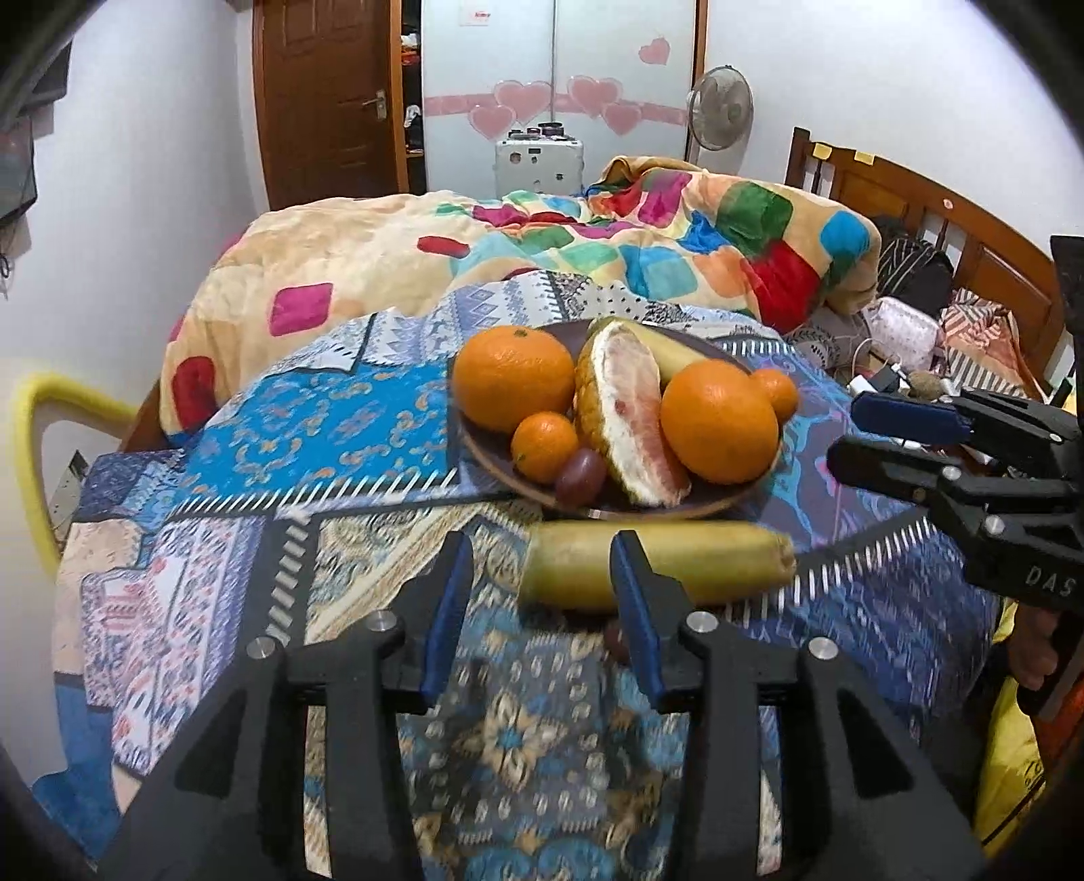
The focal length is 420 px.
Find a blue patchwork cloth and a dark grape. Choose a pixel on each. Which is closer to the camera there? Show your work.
Blue patchwork cloth: pixel (324, 433), depth ≈ 24.8 cm
Dark grape: pixel (582, 475), depth ≈ 17.6 cm
Compare the depths: 17.6 < 24.8
Closer: dark grape
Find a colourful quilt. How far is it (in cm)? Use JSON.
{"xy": [610, 230], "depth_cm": 67.9}
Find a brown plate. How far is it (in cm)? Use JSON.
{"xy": [495, 461], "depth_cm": 20.7}
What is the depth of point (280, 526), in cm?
19.5
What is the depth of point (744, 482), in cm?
18.9
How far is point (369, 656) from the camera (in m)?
0.065
